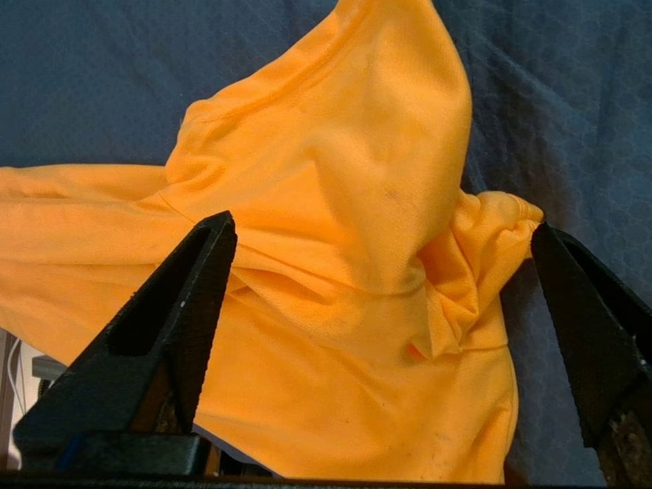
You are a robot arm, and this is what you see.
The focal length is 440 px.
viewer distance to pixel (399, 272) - 6 inches
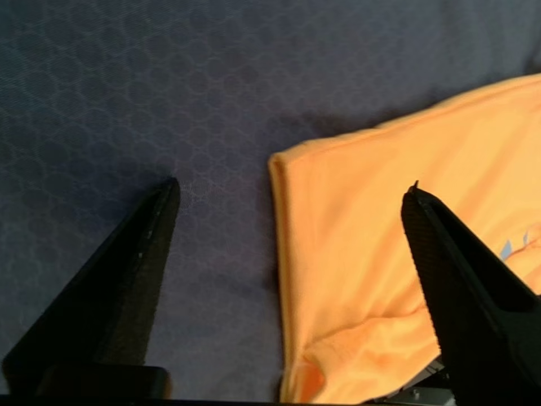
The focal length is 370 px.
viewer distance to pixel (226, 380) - 7 inches
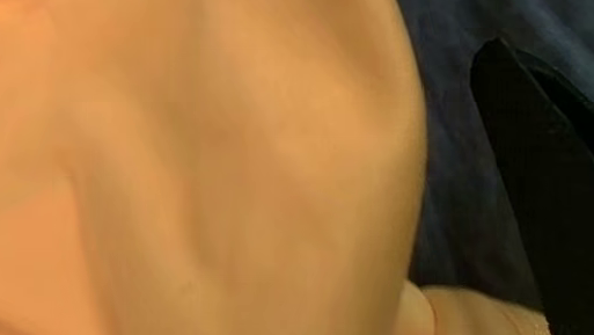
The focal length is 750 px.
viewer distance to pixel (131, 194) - 6 inches
